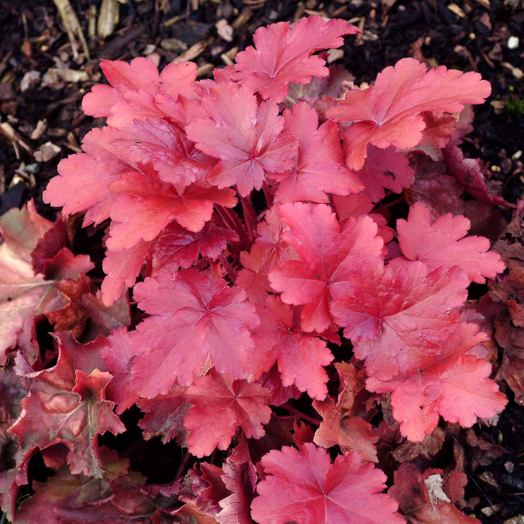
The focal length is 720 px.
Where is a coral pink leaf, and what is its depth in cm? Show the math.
Position in the image: (403, 105)
Endpoints: (345, 132), (478, 74)
Size in pixels = sqrt((478 - 345)**2 + (132 - 74)**2) = 145 px
Physical size ~ 7.8 cm
Depth = focal length * physical size / size in pixels = 720 * 7.8 / 145 = 38.7 cm
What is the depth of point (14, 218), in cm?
52.7
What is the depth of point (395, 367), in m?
0.368
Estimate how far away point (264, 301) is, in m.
0.401
